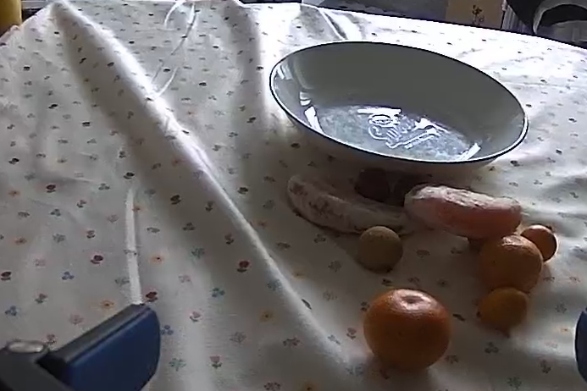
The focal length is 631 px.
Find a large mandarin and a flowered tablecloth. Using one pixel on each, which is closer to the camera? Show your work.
Large mandarin: pixel (406, 328), depth: about 29.8 cm
Flowered tablecloth: pixel (39, 187), depth: about 38.2 cm
Depths: 29.8 < 38.2
Answer: large mandarin
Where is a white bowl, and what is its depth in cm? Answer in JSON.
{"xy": [396, 112], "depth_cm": 53.7}
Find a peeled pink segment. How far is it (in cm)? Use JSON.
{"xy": [461, 211], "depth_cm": 37.8}
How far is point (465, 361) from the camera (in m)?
0.322
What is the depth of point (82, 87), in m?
0.509
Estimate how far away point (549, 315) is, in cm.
36.1
